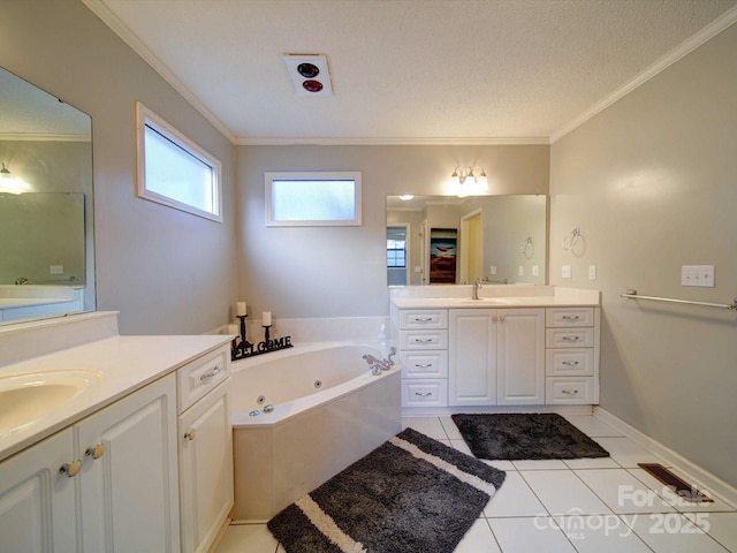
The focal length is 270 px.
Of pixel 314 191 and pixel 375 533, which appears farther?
pixel 314 191

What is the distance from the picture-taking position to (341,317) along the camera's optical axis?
8.62 ft

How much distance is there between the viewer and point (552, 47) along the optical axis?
1.49 meters

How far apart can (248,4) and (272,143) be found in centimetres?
133

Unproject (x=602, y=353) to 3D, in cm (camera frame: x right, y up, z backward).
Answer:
(177, -58, -204)

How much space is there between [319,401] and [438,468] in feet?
2.68

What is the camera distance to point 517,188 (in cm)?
261

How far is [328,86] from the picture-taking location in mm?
1781

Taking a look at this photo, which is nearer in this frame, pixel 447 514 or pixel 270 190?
pixel 447 514

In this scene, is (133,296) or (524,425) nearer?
(133,296)

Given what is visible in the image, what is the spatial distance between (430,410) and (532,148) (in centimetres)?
256

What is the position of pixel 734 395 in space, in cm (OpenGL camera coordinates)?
(179, -58, -132)

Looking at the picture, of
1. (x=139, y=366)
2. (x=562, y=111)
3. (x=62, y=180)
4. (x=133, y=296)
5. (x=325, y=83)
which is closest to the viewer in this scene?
(x=139, y=366)

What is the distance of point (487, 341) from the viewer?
2.08 m

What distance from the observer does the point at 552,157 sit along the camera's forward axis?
8.38 ft

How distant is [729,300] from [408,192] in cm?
209

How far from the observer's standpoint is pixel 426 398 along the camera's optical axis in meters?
2.08

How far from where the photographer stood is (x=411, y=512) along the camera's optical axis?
4.23 ft

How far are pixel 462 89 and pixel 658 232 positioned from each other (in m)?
1.50

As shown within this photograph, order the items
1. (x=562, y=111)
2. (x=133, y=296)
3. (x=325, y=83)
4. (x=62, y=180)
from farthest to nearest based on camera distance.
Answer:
(x=562, y=111), (x=325, y=83), (x=133, y=296), (x=62, y=180)

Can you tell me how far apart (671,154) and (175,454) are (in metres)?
2.79

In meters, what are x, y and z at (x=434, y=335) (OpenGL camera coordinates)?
(0.51, -0.45, -2.08)

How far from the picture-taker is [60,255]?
110 centimetres
